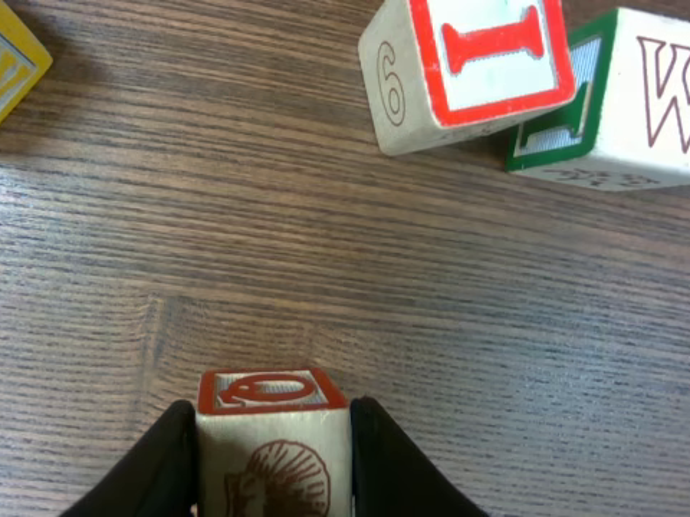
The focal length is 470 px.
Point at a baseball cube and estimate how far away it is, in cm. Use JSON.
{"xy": [272, 414], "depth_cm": 8.1}
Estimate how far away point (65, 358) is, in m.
0.111
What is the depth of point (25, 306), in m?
0.110
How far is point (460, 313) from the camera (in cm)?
12.1
